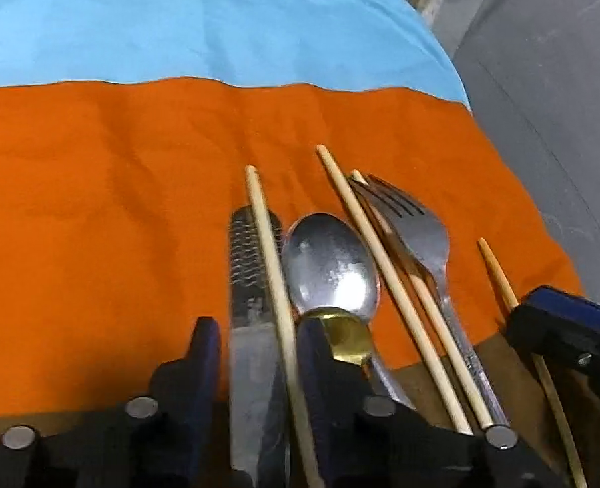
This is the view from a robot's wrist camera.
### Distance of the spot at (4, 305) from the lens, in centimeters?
10.9 cm

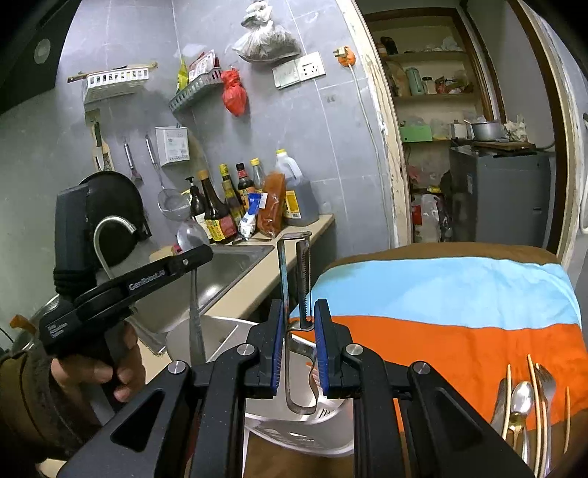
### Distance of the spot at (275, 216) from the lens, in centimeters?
69.7 cm

